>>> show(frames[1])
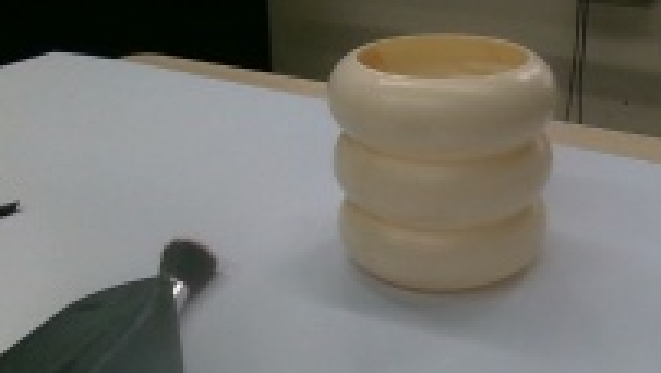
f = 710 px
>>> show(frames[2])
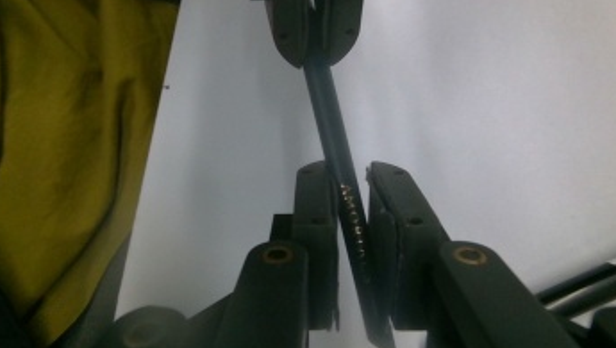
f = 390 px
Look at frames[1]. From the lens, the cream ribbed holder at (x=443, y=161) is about 11.6 inches away.
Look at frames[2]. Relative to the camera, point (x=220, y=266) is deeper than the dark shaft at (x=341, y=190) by 2.6 inches.
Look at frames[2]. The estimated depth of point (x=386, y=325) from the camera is 3.2 inches.
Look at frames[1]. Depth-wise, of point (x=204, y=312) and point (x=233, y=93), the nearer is point (x=204, y=312).
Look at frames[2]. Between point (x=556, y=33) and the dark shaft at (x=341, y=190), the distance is 5.8 inches.
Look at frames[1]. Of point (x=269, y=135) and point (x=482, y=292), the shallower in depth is point (x=482, y=292).
